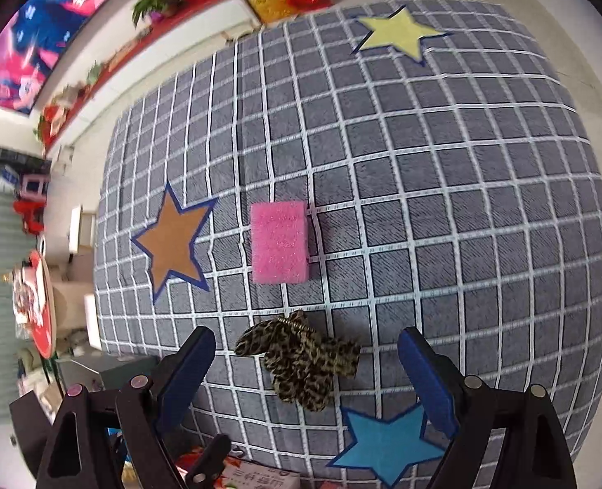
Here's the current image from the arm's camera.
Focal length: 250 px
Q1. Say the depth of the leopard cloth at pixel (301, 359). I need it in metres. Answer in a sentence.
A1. In this image, the depth of the leopard cloth at pixel (301, 359) is roughly 0.194 metres.

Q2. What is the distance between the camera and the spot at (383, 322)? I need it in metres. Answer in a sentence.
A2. The distance between the lens and the spot at (383, 322) is 0.199 metres.

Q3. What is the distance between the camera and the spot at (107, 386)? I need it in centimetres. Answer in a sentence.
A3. From the viewpoint of this photo, the spot at (107, 386) is 19.2 centimetres away.

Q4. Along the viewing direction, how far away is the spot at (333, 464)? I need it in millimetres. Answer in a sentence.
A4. Seen from the camera, the spot at (333, 464) lies at a depth of 195 millimetres.

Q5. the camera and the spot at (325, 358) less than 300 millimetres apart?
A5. Yes

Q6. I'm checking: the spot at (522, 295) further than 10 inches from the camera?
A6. No

